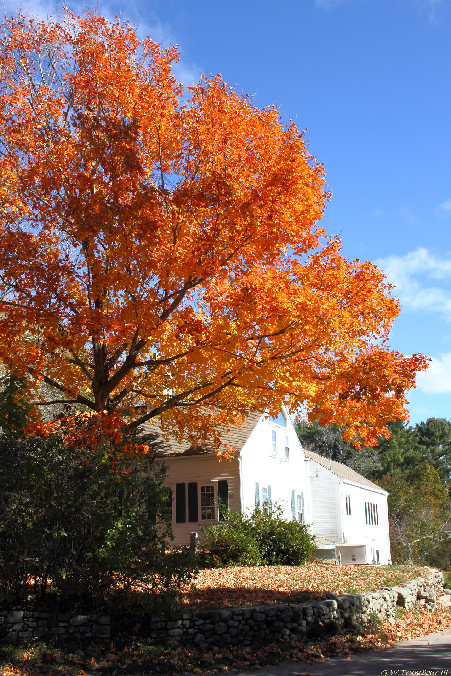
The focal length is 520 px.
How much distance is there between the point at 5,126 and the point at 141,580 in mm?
9356

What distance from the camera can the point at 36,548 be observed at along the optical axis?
8226 millimetres

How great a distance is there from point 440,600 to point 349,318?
10631 millimetres

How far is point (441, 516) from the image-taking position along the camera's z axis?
40277mm

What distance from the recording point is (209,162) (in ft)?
34.5

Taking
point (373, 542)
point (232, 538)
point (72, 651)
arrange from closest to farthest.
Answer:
point (72, 651) < point (232, 538) < point (373, 542)

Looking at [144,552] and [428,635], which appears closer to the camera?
[144,552]

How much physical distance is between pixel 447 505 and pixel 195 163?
41.1 metres

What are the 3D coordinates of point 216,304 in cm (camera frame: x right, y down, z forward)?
(-20, -72, 1112)

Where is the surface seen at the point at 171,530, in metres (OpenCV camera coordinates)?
(-0.96, 3.41, 9.13)

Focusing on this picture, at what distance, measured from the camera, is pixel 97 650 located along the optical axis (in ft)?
26.3

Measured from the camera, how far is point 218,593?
1079 centimetres

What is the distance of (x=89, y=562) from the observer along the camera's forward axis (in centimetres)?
851

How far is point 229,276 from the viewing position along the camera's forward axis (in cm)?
1145

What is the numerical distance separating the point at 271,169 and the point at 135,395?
8622 millimetres

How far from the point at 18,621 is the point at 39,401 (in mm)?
8943

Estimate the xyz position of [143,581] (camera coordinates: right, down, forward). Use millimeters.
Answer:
(-1354, 4048, 8569)

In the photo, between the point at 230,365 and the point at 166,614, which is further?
the point at 230,365

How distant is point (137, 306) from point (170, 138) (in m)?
3.64

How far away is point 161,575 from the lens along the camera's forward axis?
8609mm

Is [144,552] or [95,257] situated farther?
[95,257]

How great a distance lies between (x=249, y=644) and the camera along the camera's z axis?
8936 mm

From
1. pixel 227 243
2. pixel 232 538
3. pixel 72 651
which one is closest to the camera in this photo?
pixel 72 651
